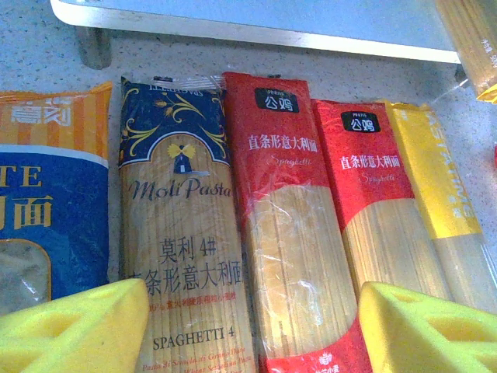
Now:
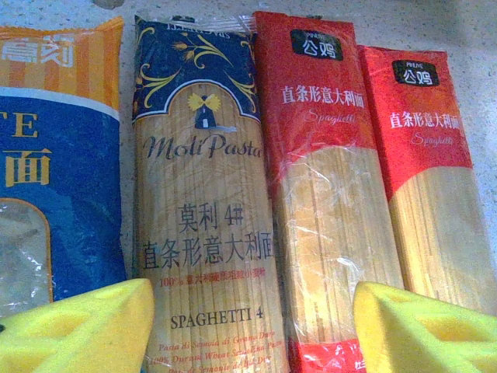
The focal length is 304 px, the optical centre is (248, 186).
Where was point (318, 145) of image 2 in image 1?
[279, 185]
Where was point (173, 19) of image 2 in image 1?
[154, 79]
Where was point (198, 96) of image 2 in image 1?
[176, 146]
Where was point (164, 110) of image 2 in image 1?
[147, 158]
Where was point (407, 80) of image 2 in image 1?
[354, 127]
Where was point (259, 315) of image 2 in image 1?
[231, 334]
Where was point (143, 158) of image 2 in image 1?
[128, 200]
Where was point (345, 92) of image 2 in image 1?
[302, 139]
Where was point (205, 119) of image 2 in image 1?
[182, 165]
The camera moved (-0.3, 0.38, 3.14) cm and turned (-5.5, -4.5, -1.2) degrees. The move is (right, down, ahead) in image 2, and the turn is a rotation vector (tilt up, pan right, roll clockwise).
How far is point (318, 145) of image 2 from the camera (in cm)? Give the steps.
In image 1: (279, 185)
Lens distortion: small
Corrected for the turn = (279, 185) rotated by (5.5, 4.5, 1.2) degrees = (304, 156)
Shift in x = 304 − 318 = -14 px
Pixels from centre = 304 − 248 = 56 px
Depth = (focal length × move right − pixels from centre × move ahead) ÷ shift = (304 × (-0.3) − 56 × 3.14) ÷ (-14) = (-91.2 − 175.84) ÷ (-14) = -267.04 ÷ (-14) = 19.1 cm
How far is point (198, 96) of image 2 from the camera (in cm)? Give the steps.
In image 1: (176, 146)
Lens distortion: small
Corrected for the turn = (176, 146) rotated by (5.5, 4.5, 1.2) degrees = (201, 115)
Shift in y = 115 − 96 = 19 px
Pixels from centre = 115 − 186 = -71 px
Depth = (focal length × move down − pixels from centre × move ahead) ÷ shift = (304 × 0.38 − (-71) × 3.14) ÷ 19 = (115.52 − (-222.94)) ÷ 19 = 338.46 ÷ 19 = 17.8 cm
